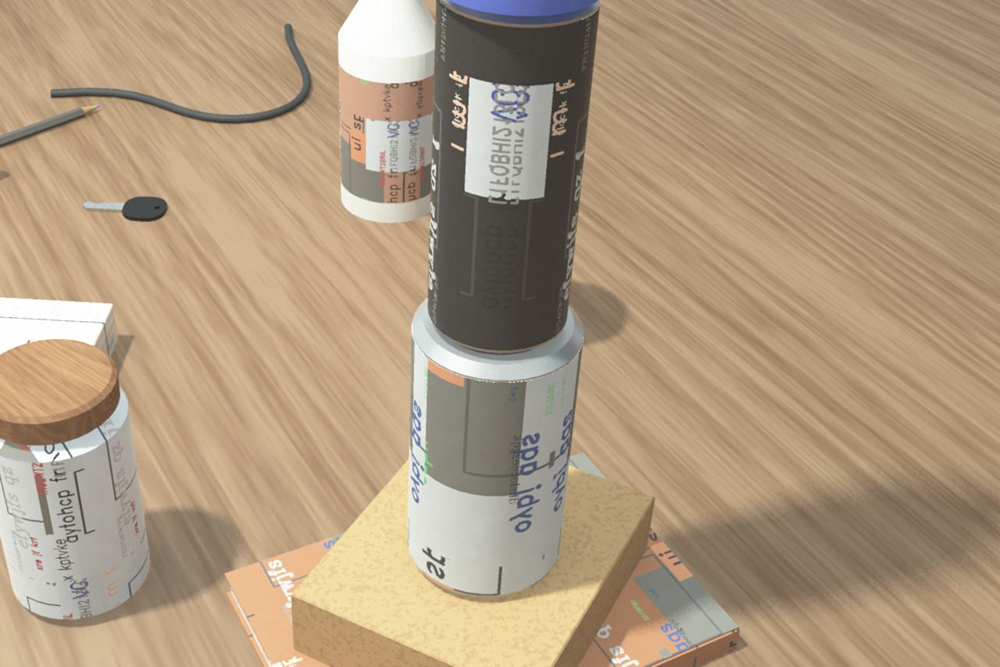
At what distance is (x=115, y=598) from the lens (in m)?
0.587

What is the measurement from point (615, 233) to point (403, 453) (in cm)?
26.5

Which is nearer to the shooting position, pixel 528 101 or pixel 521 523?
pixel 528 101

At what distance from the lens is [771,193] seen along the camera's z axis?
943 millimetres

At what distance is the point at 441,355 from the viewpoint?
0.484m

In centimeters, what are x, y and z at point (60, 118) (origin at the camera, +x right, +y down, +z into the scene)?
(-32.2, -15.7, 96.2)

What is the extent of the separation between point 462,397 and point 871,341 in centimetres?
39.6

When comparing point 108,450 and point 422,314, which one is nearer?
point 422,314

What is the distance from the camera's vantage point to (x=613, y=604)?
1.951ft

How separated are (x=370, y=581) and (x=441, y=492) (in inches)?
2.48

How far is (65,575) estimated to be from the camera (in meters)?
0.566

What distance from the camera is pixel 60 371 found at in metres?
0.544

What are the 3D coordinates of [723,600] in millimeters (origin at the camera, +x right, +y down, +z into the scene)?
(106, 126, 622)

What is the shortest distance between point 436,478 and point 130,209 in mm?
440

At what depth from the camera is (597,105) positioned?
1043 millimetres

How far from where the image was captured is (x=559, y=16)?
40.7 cm

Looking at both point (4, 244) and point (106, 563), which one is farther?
point (4, 244)
